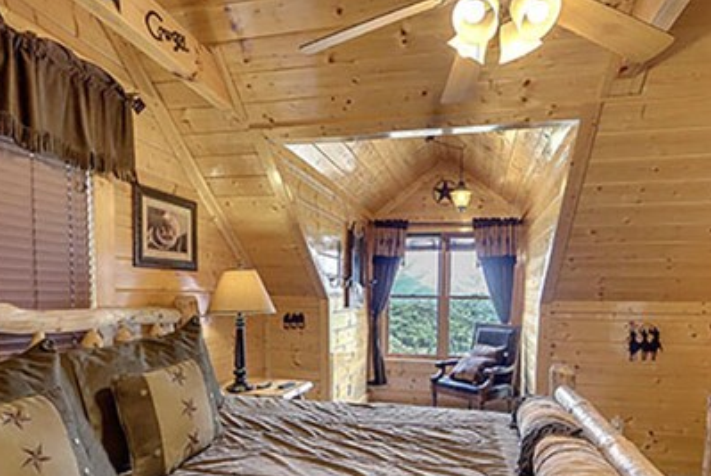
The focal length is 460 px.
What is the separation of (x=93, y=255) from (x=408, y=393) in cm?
402

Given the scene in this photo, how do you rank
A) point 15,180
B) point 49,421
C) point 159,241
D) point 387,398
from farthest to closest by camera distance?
point 387,398 > point 159,241 > point 15,180 > point 49,421

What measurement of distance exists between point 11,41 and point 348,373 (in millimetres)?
3557

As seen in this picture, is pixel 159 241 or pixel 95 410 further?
pixel 159 241

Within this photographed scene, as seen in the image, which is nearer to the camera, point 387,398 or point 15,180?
point 15,180

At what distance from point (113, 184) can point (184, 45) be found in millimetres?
811

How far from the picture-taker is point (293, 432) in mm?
1892

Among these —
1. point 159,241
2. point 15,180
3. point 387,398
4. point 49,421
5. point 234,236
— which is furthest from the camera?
point 387,398

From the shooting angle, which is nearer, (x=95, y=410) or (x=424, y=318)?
(x=95, y=410)

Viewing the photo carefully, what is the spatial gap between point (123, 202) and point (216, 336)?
1.22 meters

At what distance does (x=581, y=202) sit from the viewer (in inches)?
111

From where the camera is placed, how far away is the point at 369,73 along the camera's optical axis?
2.31 meters

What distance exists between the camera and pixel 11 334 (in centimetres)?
180

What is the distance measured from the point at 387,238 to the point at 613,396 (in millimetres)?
2816

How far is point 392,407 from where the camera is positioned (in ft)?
7.47

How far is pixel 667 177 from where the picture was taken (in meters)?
2.56

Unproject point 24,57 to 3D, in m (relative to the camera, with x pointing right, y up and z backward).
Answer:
(-1.20, 0.63, -1.82)

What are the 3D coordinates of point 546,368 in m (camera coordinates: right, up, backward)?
(1.53, -1.05, -3.53)

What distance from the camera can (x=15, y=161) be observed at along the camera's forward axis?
1.90 m

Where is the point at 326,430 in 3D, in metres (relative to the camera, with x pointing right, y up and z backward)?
(-0.12, -0.84, -1.91)

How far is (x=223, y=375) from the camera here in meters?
3.32

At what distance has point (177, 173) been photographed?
9.56ft

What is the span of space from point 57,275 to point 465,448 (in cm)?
187
